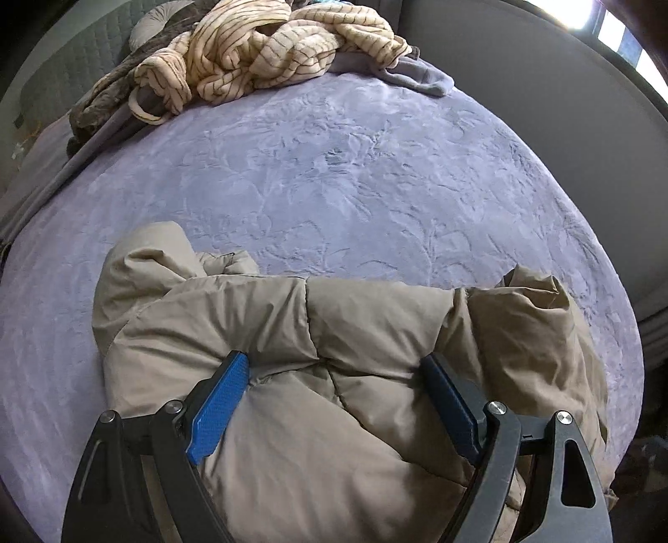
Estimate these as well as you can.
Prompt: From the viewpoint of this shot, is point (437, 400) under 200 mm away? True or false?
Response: True.

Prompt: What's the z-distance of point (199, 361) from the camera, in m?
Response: Around 0.110 m.

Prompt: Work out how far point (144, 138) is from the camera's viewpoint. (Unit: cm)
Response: 33.2 cm or so.

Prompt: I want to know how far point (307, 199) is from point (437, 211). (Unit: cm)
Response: About 12.6 cm apart.

